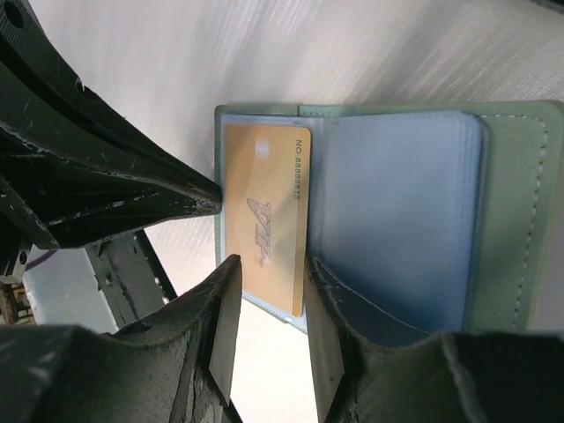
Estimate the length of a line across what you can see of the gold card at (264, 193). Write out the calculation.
Physical size ≈ 8.4 cm
Endpoints: (261, 299), (267, 126)
Size in the image = √((267 − 261)² + (299 − 126)²) = 173 px
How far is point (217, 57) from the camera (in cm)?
18.0
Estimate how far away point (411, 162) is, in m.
0.104
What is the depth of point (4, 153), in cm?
11.7
